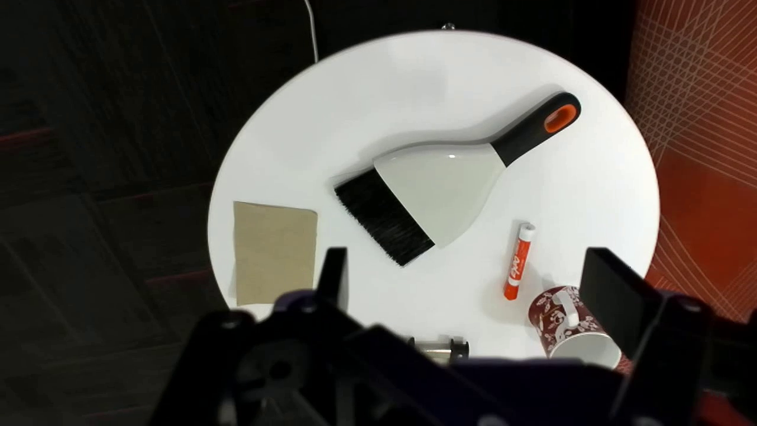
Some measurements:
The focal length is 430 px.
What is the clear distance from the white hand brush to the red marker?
approximately 7.2 cm

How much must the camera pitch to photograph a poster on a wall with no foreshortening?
approximately 59°

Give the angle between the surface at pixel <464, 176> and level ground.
approximately 4°

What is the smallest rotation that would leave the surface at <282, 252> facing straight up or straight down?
approximately 1°

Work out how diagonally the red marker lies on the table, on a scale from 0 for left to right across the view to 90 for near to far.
approximately 85°

